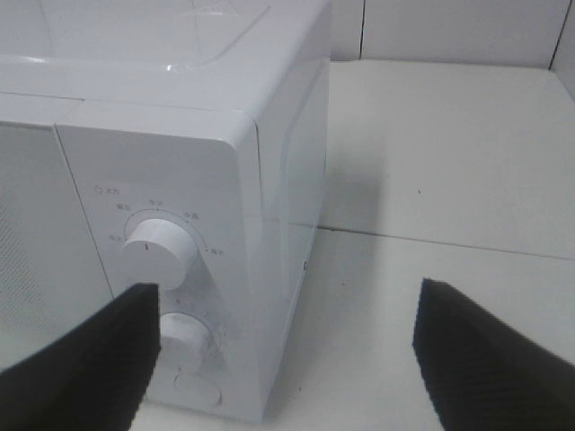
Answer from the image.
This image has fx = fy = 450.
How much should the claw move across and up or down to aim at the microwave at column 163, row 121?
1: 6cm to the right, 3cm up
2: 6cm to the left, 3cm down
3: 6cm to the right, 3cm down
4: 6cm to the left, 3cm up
4
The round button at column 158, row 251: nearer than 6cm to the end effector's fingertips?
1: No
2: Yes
1
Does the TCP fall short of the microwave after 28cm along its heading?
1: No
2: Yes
1
